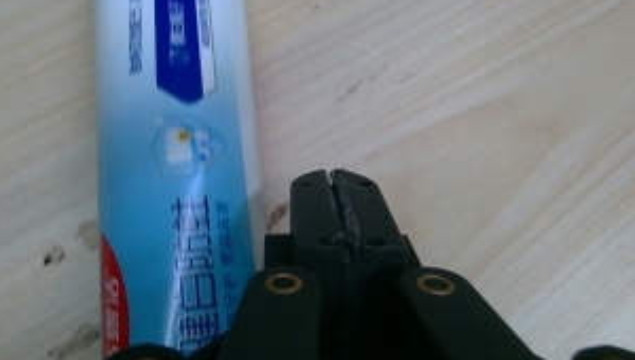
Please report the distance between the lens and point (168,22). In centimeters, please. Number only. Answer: 12.0
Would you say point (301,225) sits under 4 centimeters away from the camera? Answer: no
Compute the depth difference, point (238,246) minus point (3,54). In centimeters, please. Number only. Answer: -3.8
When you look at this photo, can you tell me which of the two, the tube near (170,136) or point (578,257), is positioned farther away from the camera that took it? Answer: point (578,257)
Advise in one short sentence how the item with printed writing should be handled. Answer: Grip it gently across its narrow width so that its contents aren't squeezed out.
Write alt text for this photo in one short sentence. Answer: A closed black gripper points toward a pale wooden surface beside a blue and white tube with Chinese text.
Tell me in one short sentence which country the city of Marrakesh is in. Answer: Marrakesh is in Morocco.
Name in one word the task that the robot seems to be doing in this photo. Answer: Grasping
